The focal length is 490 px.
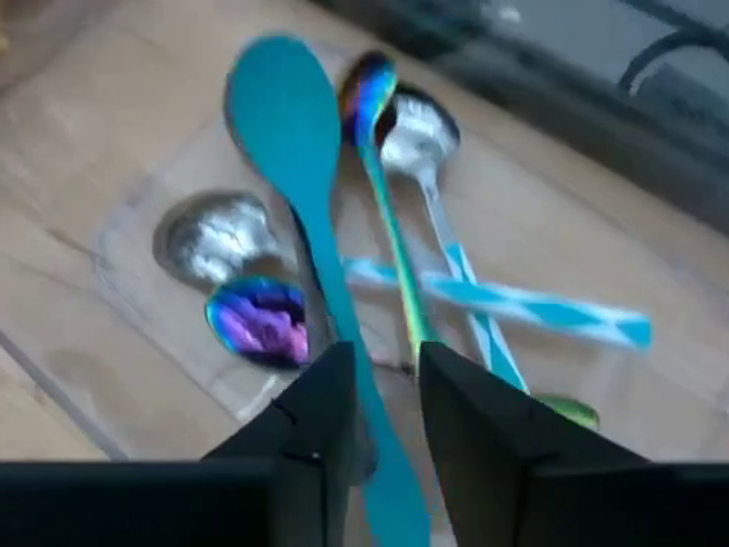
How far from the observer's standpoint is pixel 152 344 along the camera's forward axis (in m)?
0.184

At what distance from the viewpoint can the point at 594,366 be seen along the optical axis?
172 millimetres

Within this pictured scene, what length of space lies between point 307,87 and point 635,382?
15.5 cm

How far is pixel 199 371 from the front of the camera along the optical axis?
7.10 inches

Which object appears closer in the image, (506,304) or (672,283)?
(506,304)

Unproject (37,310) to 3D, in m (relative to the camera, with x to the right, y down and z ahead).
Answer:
(-0.131, 0.015, 0.188)

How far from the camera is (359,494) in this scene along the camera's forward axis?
0.162 m

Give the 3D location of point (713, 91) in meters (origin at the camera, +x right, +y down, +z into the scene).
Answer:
(0.140, -0.073, 0.204)

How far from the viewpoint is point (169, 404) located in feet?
0.579

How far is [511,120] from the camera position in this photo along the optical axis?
210 mm

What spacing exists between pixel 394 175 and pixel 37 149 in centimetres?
16.2

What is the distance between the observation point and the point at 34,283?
0.191 metres

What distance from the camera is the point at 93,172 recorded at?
0.207 metres

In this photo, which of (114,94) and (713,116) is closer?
(713,116)

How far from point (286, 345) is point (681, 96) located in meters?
0.185

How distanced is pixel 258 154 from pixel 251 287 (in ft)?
0.159

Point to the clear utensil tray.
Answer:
[160, 328]

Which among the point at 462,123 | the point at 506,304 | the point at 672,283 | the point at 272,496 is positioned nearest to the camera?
the point at 272,496
